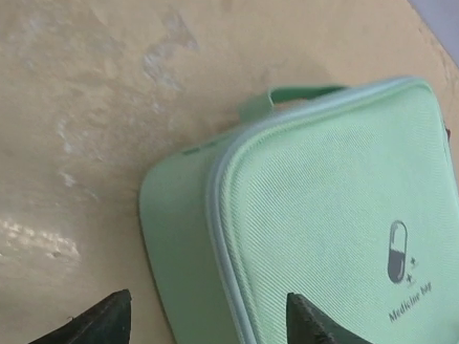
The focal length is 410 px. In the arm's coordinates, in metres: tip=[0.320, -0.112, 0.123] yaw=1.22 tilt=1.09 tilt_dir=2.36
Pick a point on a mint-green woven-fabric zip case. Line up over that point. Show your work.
Mint-green woven-fabric zip case: pixel (324, 200)
Going straight down, the gripper lands at: (91, 289)
Gap right in the picture ≈ 0.090 m
Gap up in the picture ≈ 0.049 m
Picture right, in the arm's axes = (cos(yaw), sin(yaw)) = (cos(1.22), sin(1.22)) = (0.344, 0.939)
Picture up, in the arm's axes = (-sin(yaw), cos(yaw)) = (-0.939, 0.344)
Move = gap right × picture right + gap up × picture up = 0.090 × (0.344, 0.939) + 0.049 × (-0.939, 0.344) = (-0.015, 0.101) m
Goal = tip + move = (0.320, -0.112) + (-0.015, 0.101) = (0.305, -0.011) m
Distance to move = √((-0.015)² + 0.101²) = 0.102 m
Lined up before moving (within 0.02 m)? 0.102 ≥ 0.02, so no
